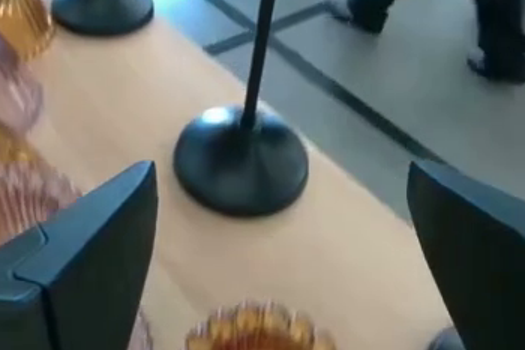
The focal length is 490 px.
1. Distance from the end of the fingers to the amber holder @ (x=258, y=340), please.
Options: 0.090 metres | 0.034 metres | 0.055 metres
0.034 metres
